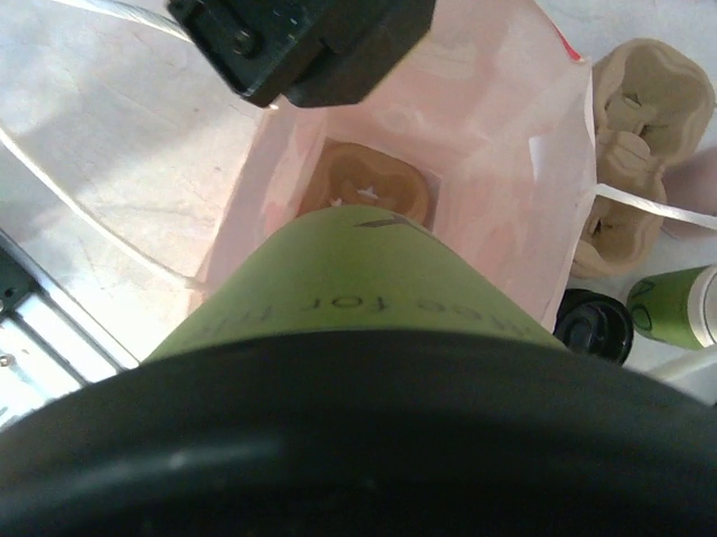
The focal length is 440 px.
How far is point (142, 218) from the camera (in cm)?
40.8
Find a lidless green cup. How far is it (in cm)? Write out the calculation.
Location: (672, 308)
Endpoints: (672, 272), (672, 345)
Size in pixels = 345 - 272 = 73 px
Physical size ≈ 6.7 cm
Depth = focal length · physical size / size in pixels = 440 · 6.7 / 73 = 40.4 cm
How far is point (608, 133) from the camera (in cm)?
38.2
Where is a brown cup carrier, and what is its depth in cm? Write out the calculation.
Location: (364, 185)
Endpoints: (311, 178), (429, 187)
Size in pixels = √((429 - 311)² + (187 - 178)²) = 118 px
Physical size ≈ 11.4 cm
Depth = focal length · physical size / size in pixels = 440 · 11.4 / 118 = 42.5 cm
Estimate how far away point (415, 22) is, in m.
0.137
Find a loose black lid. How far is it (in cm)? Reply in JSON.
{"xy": [593, 324], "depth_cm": 42.1}
